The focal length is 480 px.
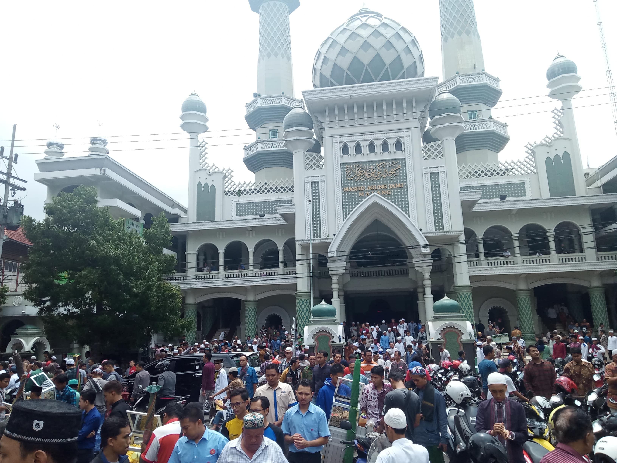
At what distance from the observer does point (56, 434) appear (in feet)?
7.66

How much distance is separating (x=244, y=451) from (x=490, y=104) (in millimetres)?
29392

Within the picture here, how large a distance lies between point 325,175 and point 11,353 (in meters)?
14.7

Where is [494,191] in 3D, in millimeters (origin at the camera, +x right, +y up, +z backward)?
(9416, 2048, -24547)

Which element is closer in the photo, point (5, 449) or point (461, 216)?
point (5, 449)

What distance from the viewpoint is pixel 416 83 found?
22359mm

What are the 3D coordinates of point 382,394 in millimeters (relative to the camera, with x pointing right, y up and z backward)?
(882, -1931, -5734)

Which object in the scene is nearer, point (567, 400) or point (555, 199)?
point (567, 400)

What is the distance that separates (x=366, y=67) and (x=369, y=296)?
40.4 ft

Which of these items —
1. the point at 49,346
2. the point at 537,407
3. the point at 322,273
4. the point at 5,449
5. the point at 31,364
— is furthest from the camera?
the point at 322,273

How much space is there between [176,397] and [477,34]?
2831 cm

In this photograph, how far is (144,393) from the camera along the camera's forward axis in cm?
952

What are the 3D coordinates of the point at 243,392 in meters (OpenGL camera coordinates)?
(-0.66, -1.64, -4.92)

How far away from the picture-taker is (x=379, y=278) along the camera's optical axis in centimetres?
2483

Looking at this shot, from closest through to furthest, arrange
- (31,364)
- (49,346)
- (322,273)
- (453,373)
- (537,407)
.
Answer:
(537,407) < (453,373) < (31,364) < (49,346) < (322,273)

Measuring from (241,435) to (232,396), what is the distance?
4.41 ft

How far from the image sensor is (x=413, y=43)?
85.4ft

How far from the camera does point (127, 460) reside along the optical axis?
3871 millimetres

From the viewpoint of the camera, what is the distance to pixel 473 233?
25.1 m

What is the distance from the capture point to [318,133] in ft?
87.5

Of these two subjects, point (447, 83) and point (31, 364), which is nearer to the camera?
point (31, 364)

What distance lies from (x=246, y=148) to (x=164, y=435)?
1098 inches

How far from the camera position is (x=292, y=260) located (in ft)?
75.4
